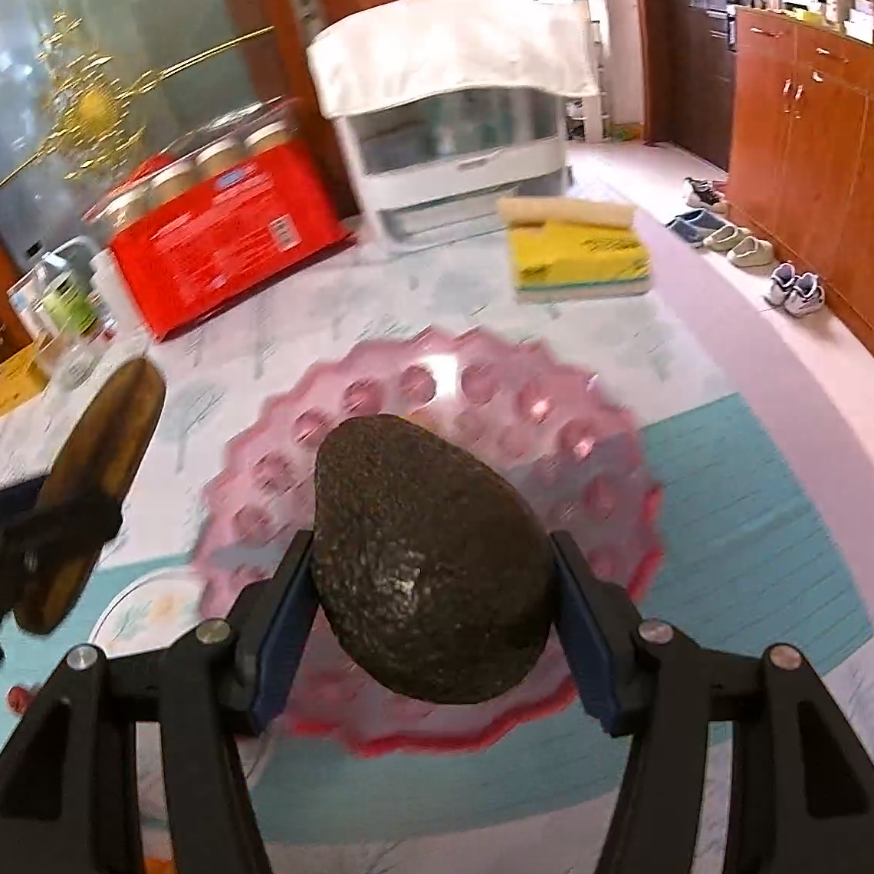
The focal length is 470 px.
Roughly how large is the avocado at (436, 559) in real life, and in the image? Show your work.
Real size ≈ 5.2 cm
Edges: (312, 556), (552, 563)
Size in the image = sqrt((552 - 312)^2 + (563 - 556)^2) = 240 px
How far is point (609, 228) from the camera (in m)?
0.41
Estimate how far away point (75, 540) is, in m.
0.11
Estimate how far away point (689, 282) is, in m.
0.42
